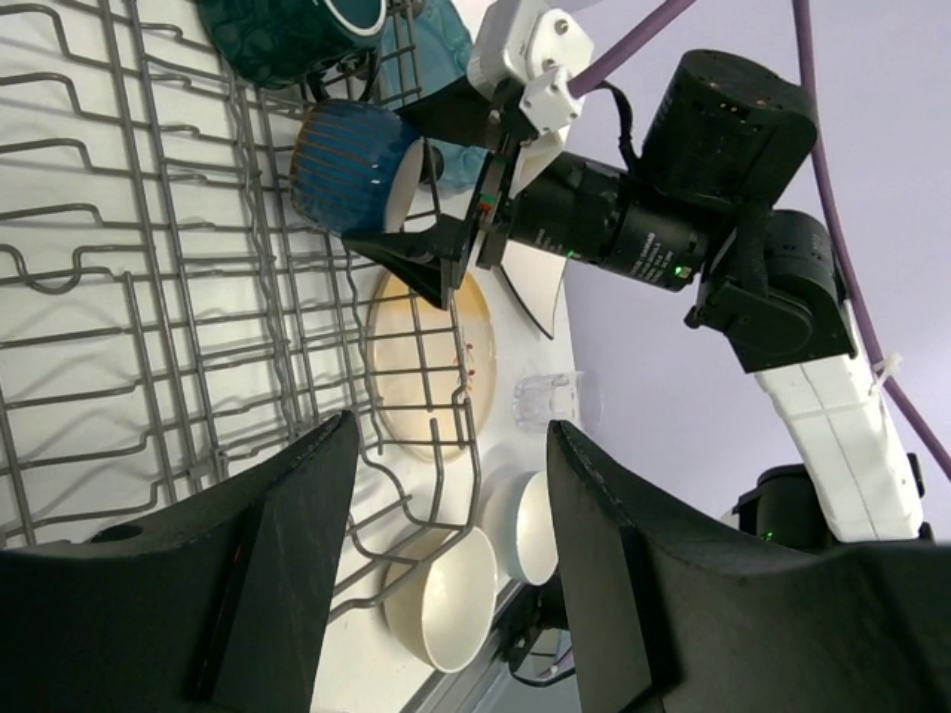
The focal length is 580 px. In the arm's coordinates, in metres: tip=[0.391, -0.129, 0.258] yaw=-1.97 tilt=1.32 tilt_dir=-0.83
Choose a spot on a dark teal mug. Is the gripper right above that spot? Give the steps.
Dark teal mug: at (272, 40)
Where the gripper would land: (26, 443)
Offset right in the image ≈ 0.075 m
Offset up in the image ≈ 0.254 m
Image right, in the arm's axes = (cos(yaw), sin(yaw)) = (cos(-1.97), sin(-1.97)) = (-0.389, -0.921)
Image up, in the arm's axes = (-sin(yaw), cos(yaw)) = (0.921, -0.389)
Move = offset right × image right + offset up × image up = 0.075 × (-0.389, -0.921) + 0.254 × (0.921, -0.389) = (0.205, -0.168) m
Target = tip + move = (0.391, -0.129) + (0.205, -0.168) = (0.596, -0.297) m
Length of the move = √(0.205² + (-0.168)²) = 0.265 m
Lined up (within 0.02 m)? 0.265 ≥ 0.02, so no
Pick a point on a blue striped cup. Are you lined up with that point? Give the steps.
Blue striped cup: at (358, 155)
Where the gripper would land: (26, 443)
Offset right in the image ≈ 0.107 m
Offset up in the image ≈ 0.176 m
Image right, in the arm's axes = (cos(yaw), sin(yaw)) = (cos(-1.97), sin(-1.97)) = (-0.389, -0.921)
Image up, in the arm's axes = (-sin(yaw), cos(yaw)) = (0.921, -0.389)
Move = offset right × image right + offset up × image up = 0.107 × (-0.389, -0.921) + 0.176 × (0.921, -0.389) = (0.120, -0.167) m
Target = tip + move = (0.391, -0.129) + (0.120, -0.167) = (0.511, -0.296) m
Length of the move = √(0.120² + (-0.167)²) = 0.206 m
Lined up (within 0.02 m)? 0.206 ≥ 0.02, so no
